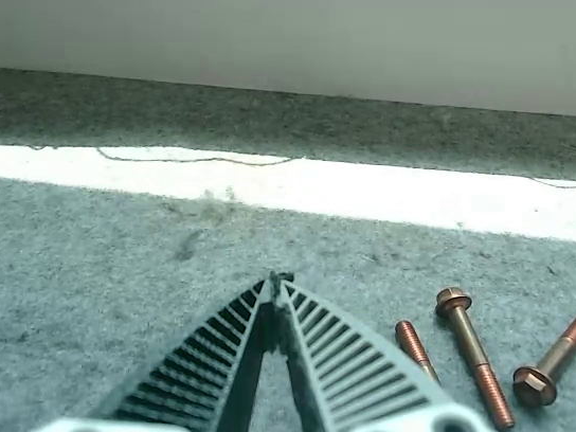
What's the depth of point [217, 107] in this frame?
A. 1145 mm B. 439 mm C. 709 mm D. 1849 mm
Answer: B
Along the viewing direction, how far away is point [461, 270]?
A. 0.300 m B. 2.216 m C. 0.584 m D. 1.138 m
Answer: A
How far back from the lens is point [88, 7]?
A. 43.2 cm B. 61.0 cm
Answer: A
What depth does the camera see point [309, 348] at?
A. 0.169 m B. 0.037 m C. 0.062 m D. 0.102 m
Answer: D
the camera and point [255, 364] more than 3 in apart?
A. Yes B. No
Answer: A
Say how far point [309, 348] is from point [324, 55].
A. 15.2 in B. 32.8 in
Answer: A
